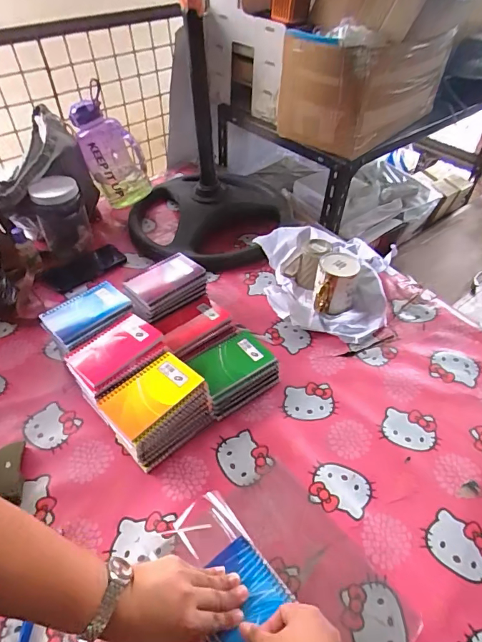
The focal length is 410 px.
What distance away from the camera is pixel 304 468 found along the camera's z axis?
0.595m

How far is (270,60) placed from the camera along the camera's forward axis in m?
0.974

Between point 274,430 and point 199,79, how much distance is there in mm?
834

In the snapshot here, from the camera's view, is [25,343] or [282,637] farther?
[25,343]

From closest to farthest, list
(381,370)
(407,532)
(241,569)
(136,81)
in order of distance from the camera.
(241,569) < (407,532) < (381,370) < (136,81)

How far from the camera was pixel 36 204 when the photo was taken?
84.9 cm

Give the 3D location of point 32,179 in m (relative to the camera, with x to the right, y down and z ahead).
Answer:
(-0.426, -0.290, 0.844)

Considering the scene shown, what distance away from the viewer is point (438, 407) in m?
0.665

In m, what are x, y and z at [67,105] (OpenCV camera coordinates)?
(-0.397, -0.494, 0.945)

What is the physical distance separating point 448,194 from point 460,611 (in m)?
1.208

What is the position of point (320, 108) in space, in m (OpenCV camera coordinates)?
(0.170, -0.457, 0.887)

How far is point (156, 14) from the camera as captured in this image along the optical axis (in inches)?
39.43

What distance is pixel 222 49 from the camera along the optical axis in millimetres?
1027

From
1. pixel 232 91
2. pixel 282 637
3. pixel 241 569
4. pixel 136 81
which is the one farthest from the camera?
pixel 232 91

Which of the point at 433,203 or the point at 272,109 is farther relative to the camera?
the point at 433,203

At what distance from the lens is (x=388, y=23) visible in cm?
81.9

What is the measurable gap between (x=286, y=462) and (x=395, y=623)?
221 mm

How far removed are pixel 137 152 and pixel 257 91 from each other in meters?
0.337

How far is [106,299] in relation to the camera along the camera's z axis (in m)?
0.730

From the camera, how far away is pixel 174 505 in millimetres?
559

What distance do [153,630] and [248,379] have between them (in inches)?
14.07

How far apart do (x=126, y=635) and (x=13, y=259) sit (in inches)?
31.45

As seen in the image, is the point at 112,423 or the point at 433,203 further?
the point at 433,203
